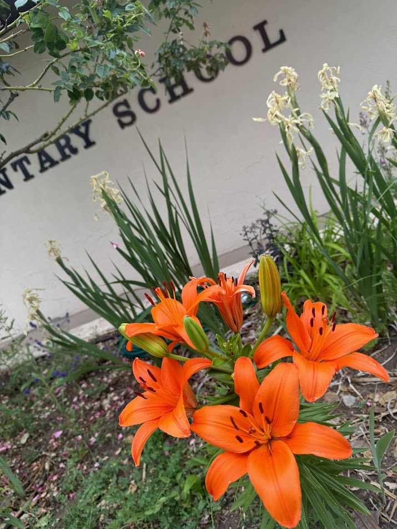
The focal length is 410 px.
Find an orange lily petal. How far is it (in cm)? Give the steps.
Location: (279, 400)
Opposite edges: (273, 436), (284, 363)
Size in pixels = sqrt((284 - 273)^2 + (436 - 363)^2) = 74 px
Physical size: about 6.8 cm
Distance = focal length * physical size / size in pixels = 410 * 6.8 / 74 = 37.7 cm
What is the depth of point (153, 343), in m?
0.422
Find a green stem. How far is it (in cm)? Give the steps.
Location: (262, 334)
Opposite edges: (250, 357), (272, 316)
Size in pixels = sqrt((272 - 250)^2 + (357 - 316)^2) = 47 px
Physical size: about 5.1 cm
Distance = focal length * physical size / size in pixels = 410 * 5.1 / 47 = 44.5 cm
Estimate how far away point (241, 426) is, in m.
0.389
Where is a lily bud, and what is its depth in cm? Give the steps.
Location: (270, 286)
Opposite edges: (266, 255), (272, 317)
Size in pixels = sqrt((272 - 266)^2 + (317 - 255)^2) = 62 px
Physical size: about 6.4 cm
Distance = focal length * physical size / size in pixels = 410 * 6.4 / 62 = 42.3 cm
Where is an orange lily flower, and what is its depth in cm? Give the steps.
Location: (319, 347)
Opposite edges: (265, 339), (383, 367)
Size in pixels = sqrt((383 - 265)^2 + (367 - 339)^2) = 121 px
Physical size: about 12.1 cm
Distance = focal length * physical size / size in pixels = 410 * 12.1 / 121 = 41.0 cm
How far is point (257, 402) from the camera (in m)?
0.382
